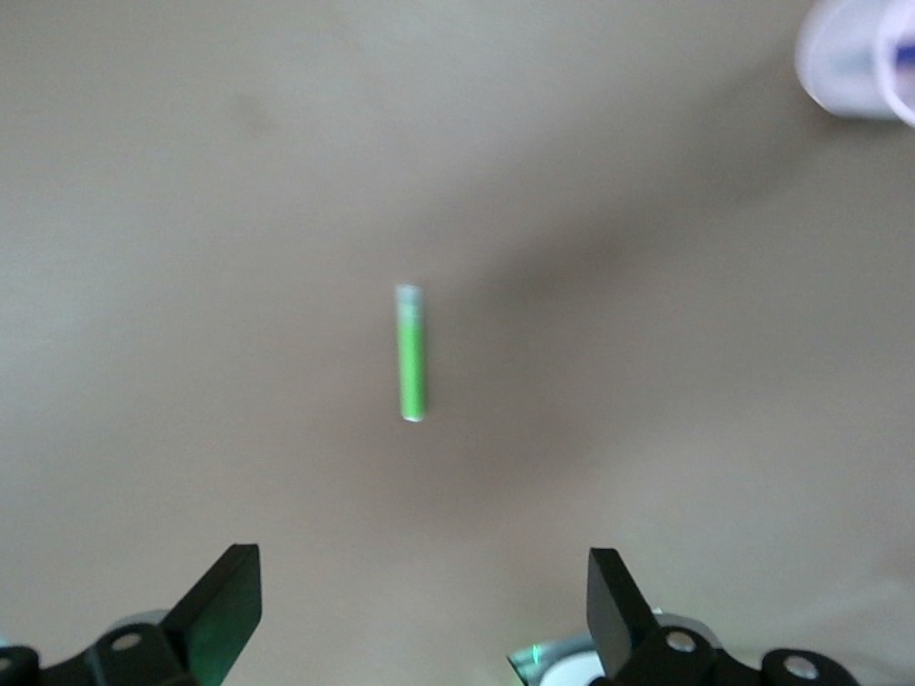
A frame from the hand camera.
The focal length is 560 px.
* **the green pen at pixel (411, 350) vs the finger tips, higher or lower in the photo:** higher
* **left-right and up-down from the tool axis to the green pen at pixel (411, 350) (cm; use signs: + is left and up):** 3.6, 3.2
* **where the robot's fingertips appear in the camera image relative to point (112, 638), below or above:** above
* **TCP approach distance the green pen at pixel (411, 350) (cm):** 33.4
